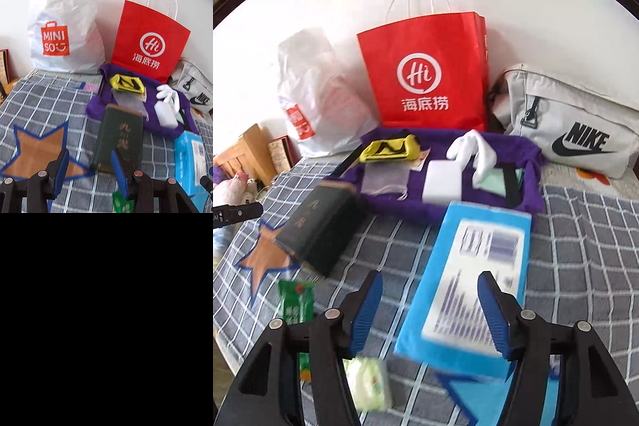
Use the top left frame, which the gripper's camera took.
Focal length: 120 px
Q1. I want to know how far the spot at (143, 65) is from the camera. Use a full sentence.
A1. Measured from the camera, the spot at (143, 65) is 38.0 cm away.

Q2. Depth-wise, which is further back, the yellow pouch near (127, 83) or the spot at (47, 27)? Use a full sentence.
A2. Of the two, the yellow pouch near (127, 83) and the spot at (47, 27), the farther is the yellow pouch near (127, 83).

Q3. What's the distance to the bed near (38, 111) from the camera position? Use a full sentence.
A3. The photo places the bed near (38, 111) at a depth of 24.7 cm.

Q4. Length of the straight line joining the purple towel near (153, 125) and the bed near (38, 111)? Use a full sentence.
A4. The purple towel near (153, 125) and the bed near (38, 111) are 27.4 cm apart.

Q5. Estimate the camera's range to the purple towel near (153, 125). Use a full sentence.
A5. The purple towel near (153, 125) sits 26.0 cm from the camera.

